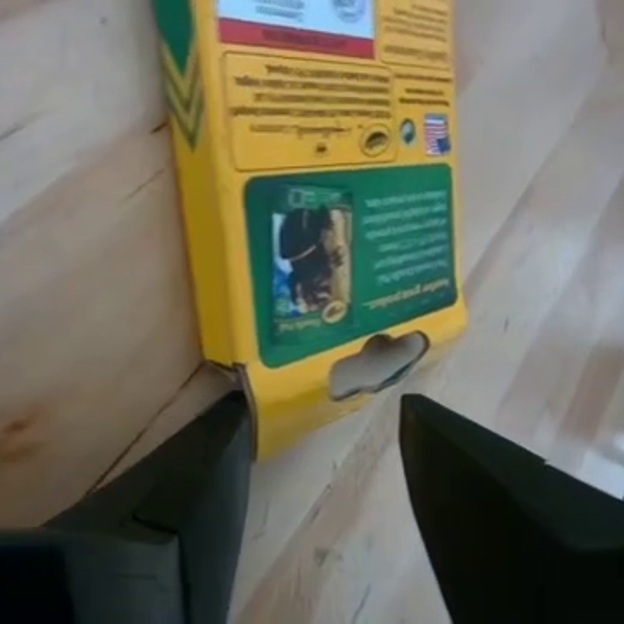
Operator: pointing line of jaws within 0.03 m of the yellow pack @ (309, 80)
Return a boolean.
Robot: False
